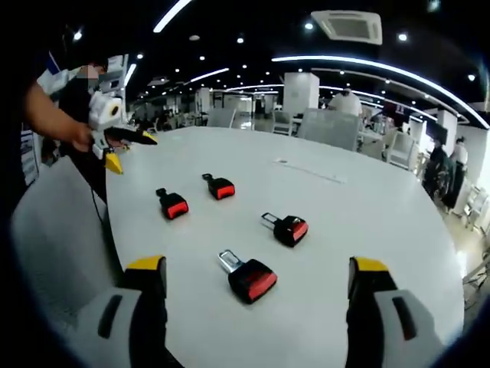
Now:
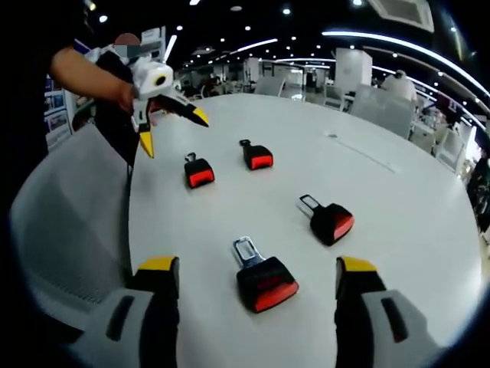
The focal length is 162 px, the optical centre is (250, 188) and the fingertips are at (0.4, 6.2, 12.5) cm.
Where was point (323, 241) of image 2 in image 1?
[286, 244]
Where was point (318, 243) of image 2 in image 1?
[282, 246]
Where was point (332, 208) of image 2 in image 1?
[288, 219]
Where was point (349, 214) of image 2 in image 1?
[302, 220]
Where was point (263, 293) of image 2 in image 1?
[252, 283]
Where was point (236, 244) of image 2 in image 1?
[220, 256]
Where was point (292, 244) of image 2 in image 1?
[263, 250]
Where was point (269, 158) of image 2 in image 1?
[232, 188]
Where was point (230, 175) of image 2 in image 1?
[200, 205]
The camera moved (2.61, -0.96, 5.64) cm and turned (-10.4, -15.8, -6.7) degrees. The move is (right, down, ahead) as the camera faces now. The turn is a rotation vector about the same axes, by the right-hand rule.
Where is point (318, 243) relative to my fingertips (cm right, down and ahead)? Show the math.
Match in image 1: (282, 246)
Lens distortion: small
Corrected for the turn = (282, 246) rotated by (10.4, 15.8, 6.7) degrees = (323, 224)
Shift in y = 224 − 243 = -19 px
Pixels from centre = 224 − 188 = 36 px
Depth = (focal length × move down − pixels from centre × move ahead) ÷ shift = (162 × (-0.96) − 36 × 5.64) ÷ (-19) = (-155.52 − 203.04) ÷ (-19) = -358.56 ÷ (-19) = 18.9 cm
Right of the camera ≈ 8.8 cm
Down from the camera ≈ 7.1 cm
From the fingertips = (right, down, depth) − fingertips = (8.8, 7.1, 18.9) − (0.4, 6.2, 12.5) = (8.4, 0.9, 6.4) cm
Between the fingers? no
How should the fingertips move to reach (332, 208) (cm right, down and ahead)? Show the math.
Match in image 1: (288, 219)
Lens distortion: too large to triangulate
Estimated depth ≈ 19.0 cm
Right of the camera ≈ 10.6 cm
Down from the camera ≈ 2.7 cm
From the fingertips = (right, down, depth) − fingertips = (10.6, 2.7, 19.0) − (0.4, 6.2, 12.5) = (10.2, -3.5, 6.5) cm
Between the fingers? no
